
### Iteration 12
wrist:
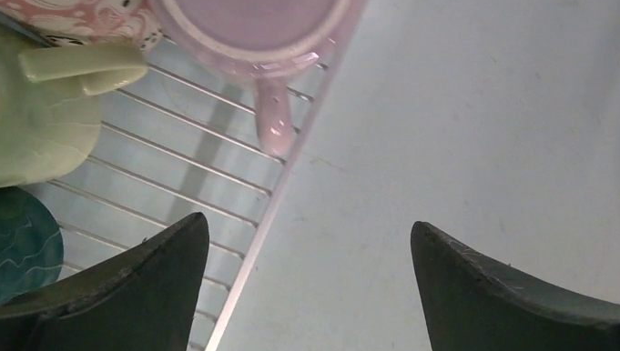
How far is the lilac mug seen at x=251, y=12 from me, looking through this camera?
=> 17.9 cm
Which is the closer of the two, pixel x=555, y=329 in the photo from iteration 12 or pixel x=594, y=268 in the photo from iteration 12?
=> pixel x=555, y=329 in the photo from iteration 12

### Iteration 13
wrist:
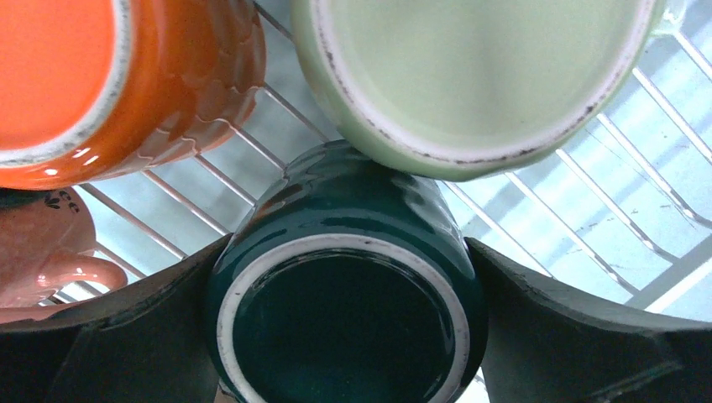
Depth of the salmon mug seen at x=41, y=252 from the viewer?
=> 14.8 cm

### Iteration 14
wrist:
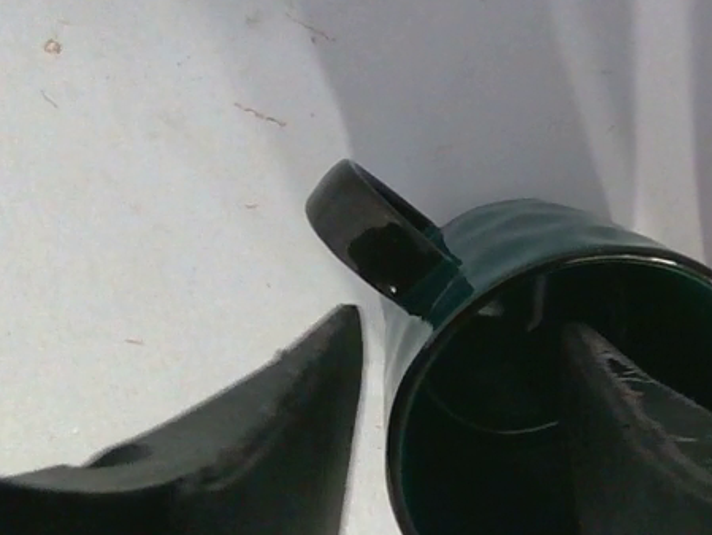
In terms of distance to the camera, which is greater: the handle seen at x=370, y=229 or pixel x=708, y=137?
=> pixel x=708, y=137
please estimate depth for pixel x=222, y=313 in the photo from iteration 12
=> 31.0 cm

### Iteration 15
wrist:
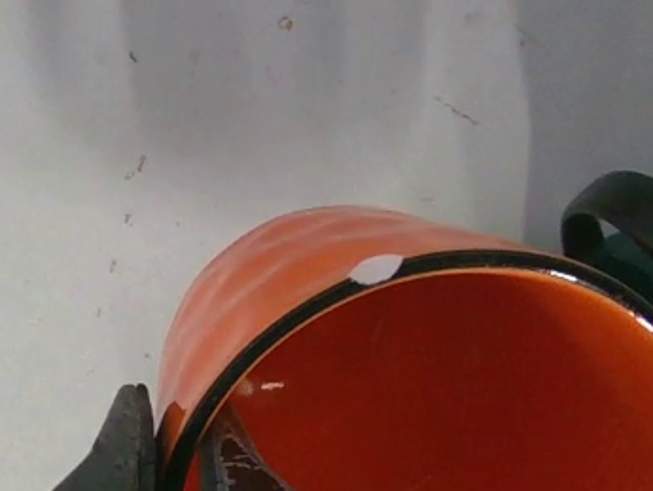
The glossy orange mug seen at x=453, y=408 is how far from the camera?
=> 18.1 cm
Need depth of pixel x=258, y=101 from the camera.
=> 23.7 cm
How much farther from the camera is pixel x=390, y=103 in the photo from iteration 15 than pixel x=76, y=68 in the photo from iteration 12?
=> 6.1 cm
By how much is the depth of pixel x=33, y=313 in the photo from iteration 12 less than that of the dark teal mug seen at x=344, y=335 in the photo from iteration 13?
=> 3.0 cm
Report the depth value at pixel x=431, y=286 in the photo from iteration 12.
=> 12.4 cm
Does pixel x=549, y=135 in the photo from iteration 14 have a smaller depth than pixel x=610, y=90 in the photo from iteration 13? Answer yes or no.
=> no
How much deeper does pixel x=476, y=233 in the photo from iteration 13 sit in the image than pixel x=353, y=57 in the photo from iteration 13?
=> 15.4 cm
